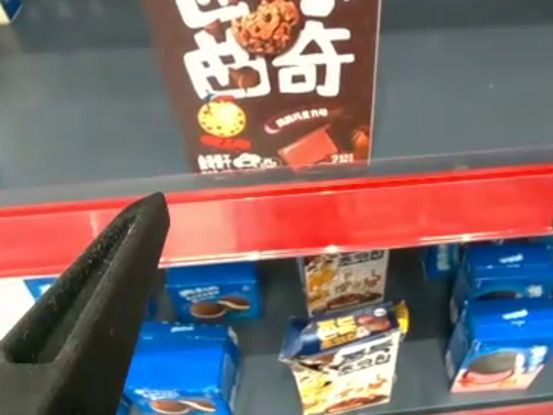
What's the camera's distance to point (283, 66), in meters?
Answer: Around 0.215 meters
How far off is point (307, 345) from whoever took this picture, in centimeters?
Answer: Around 47.4 centimeters
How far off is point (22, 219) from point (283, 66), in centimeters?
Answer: Around 15.2 centimeters
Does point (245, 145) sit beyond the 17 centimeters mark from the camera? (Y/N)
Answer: Y
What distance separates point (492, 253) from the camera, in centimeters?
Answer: Around 54.7 centimeters
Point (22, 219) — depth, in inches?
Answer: Around 10.2 inches
